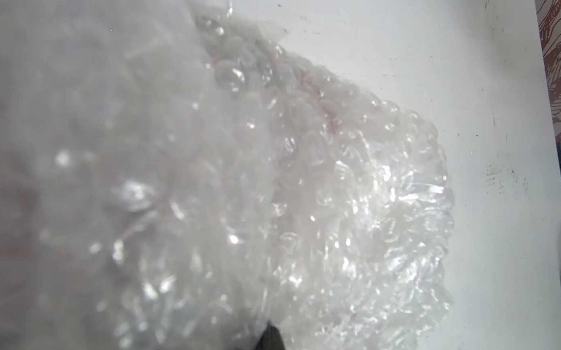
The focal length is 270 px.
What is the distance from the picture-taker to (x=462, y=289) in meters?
0.22

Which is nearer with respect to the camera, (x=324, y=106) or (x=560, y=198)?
(x=324, y=106)

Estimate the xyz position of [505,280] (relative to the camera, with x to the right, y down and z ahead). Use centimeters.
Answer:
(20.9, 9.4, 26.9)

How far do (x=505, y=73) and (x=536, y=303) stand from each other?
0.786 ft

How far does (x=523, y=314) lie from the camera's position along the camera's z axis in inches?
11.36

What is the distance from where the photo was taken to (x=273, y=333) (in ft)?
0.28

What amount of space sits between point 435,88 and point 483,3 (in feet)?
0.52

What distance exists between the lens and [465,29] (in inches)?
10.47

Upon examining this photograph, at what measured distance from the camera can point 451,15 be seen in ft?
0.82

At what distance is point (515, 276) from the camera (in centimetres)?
28.6

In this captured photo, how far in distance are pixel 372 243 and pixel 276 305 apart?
5.1 cm

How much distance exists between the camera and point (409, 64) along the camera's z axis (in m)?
0.20

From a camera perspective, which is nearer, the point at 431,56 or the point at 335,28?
the point at 335,28

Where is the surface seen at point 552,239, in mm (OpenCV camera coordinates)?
(348, 79, 377)

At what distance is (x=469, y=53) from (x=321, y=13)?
0.635 feet

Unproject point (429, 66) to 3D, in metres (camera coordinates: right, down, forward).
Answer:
(0.111, -0.076, 0.218)

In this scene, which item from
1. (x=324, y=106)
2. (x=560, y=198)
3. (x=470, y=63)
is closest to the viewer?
(x=324, y=106)

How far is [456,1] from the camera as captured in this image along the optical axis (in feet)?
0.85

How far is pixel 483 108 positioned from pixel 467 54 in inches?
1.98

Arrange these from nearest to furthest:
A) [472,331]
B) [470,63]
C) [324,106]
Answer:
[324,106] < [472,331] < [470,63]

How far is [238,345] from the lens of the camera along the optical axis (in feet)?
0.28

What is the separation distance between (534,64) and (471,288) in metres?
0.34
